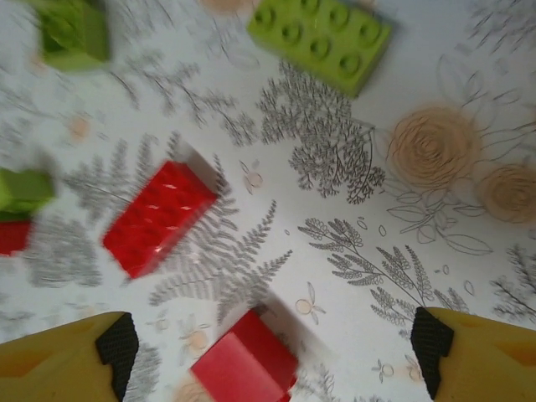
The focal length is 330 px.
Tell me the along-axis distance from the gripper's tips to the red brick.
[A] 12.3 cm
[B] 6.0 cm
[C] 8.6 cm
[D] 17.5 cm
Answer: [C]
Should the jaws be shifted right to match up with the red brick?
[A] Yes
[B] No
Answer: [B]
